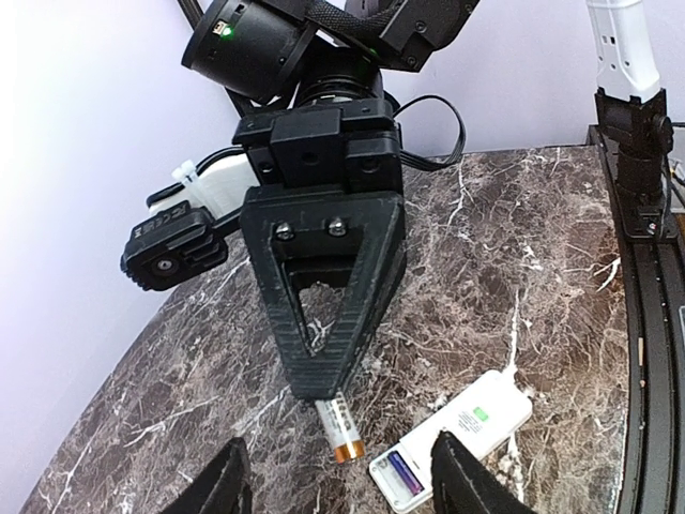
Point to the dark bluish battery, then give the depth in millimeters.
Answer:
[398, 471], 254 millimeters

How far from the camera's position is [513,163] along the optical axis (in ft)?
1.720

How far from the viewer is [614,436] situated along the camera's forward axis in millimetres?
203

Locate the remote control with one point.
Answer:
(476, 421)

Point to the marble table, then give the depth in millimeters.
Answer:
[514, 246], 400 millimeters

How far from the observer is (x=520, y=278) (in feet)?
1.186

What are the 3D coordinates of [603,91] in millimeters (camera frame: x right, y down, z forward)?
(293, -181, 295)

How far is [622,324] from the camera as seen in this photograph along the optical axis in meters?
0.265

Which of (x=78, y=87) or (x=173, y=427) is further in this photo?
(x=78, y=87)

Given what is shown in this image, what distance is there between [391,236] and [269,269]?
47 millimetres

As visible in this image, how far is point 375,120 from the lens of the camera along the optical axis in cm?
12.6

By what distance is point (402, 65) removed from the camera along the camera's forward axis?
0.615 feet

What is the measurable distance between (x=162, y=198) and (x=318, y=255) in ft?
0.282

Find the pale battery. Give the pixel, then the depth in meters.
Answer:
[340, 429], 0.112 meters

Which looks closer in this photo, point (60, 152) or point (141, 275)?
point (141, 275)

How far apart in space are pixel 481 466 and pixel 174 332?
1.859 feet

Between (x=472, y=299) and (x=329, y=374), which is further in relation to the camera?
(x=472, y=299)

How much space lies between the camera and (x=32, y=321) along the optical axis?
0.458 metres

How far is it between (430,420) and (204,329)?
1.223 ft

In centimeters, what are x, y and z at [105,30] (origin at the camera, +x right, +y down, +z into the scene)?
(-45.0, -44.9, 52.9)

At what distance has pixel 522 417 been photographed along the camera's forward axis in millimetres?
242
